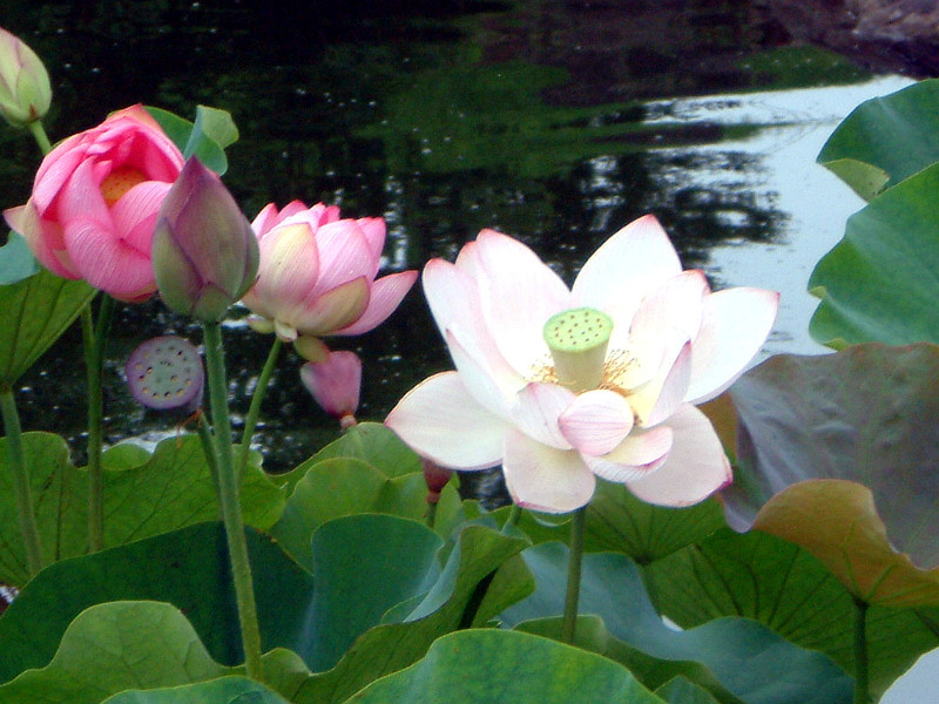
**Tell me how far it is between the green-tipped bud seen at <202, 245> and the pink lotus flower seen at <579, 378>.
[A] 10.6 inches
[B] 46.7 inches
[C] 98.0 inches
[D] 22.3 inches**
[A]

**Tell me how far it is between pixel <298, 324> and pixel <693, 487>.
[A] 7.3 inches
[B] 13.5 inches**
[B]

**Tell me how far it is between pixel <798, 579> and the green stem seen at <230, 498>.
[A] 36.1 inches
[B] 22.2 inches**
[B]

**Tell me how far it is between the lotus seed pod seen at <166, 374> and pixel <135, 501>.
[A] 3.9 inches
[B] 15.1 inches
[C] 2.0 inches
[D] 7.7 inches**
[B]

**the pink lotus flower seen at <579, 378> further than 80 inches from cam
[A] No
[B] Yes**
[A]

**Can you tell me whether the green-tipped bud seen at <202, 245> or the lotus seed pod seen at <166, 374> is closer to the camera?
[A] the lotus seed pod
[B] the green-tipped bud**
[B]

